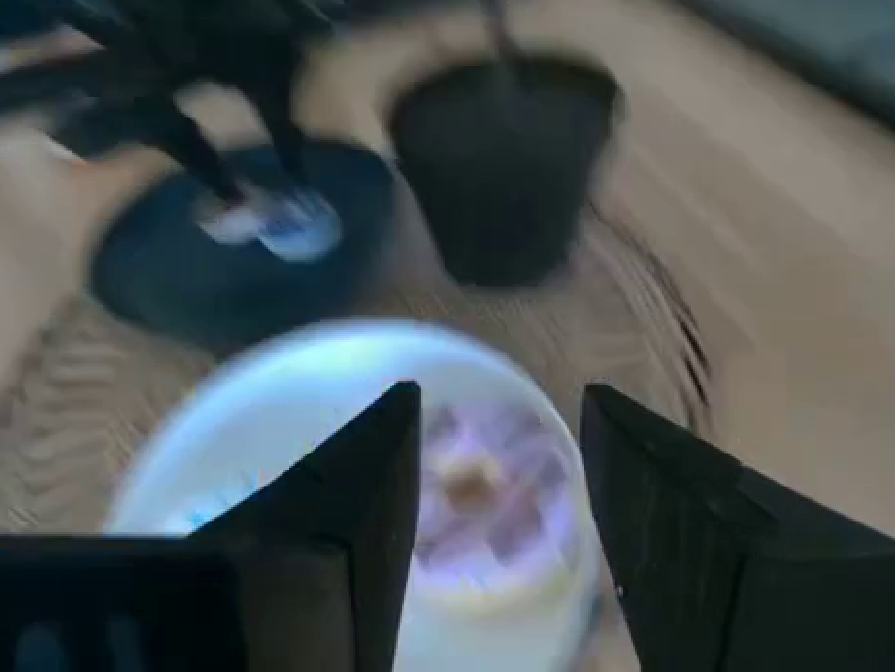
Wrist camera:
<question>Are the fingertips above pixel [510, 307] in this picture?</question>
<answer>no</answer>
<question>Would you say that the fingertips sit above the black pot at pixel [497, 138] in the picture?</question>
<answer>no</answer>
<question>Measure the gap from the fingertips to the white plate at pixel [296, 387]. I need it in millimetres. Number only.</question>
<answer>225</answer>
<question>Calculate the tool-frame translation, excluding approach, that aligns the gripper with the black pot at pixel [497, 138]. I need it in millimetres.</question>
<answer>right: 16 and up: 29</answer>
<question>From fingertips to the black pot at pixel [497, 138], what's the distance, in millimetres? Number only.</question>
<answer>239</answer>
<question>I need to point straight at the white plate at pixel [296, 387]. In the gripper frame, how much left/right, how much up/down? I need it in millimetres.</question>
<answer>left: 85 and down: 88</answer>
